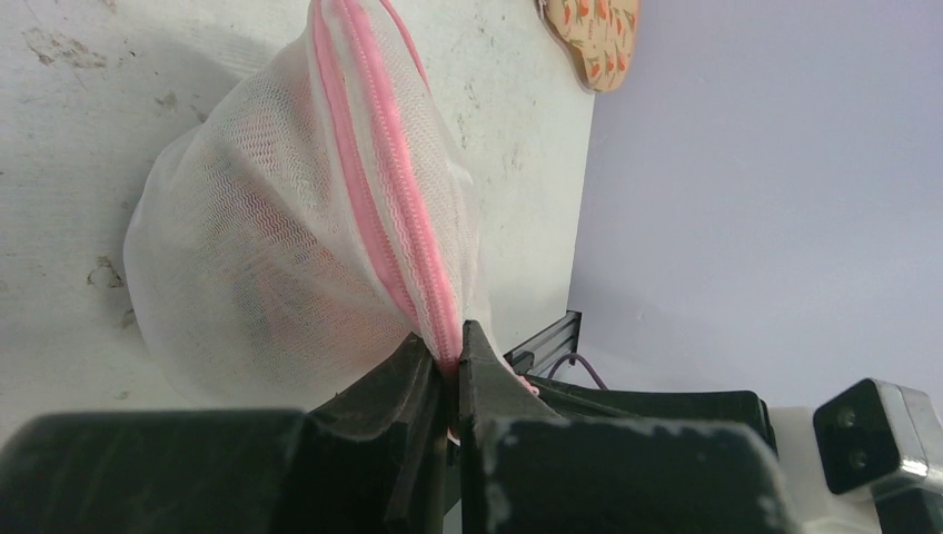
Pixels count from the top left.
For alignment with the laundry bag located at (303, 255), the direction of travel is left.
Seen from the camera, the laundry bag located at (303, 255) lies at a depth of 14 cm.
